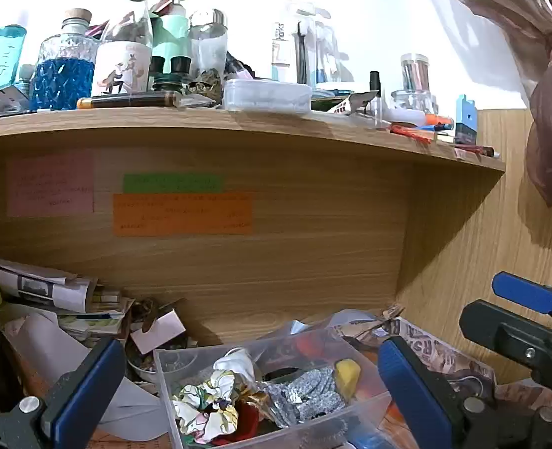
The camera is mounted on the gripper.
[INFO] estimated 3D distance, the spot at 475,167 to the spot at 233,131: 0.395 metres
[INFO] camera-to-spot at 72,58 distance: 0.195 metres
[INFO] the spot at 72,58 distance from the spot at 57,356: 0.305 metres
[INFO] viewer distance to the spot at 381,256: 0.572 metres
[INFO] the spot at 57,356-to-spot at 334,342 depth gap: 0.168 metres
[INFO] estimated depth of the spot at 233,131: 0.235 metres
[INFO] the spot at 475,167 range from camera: 0.411 metres
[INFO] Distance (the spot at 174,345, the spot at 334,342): 0.233 metres
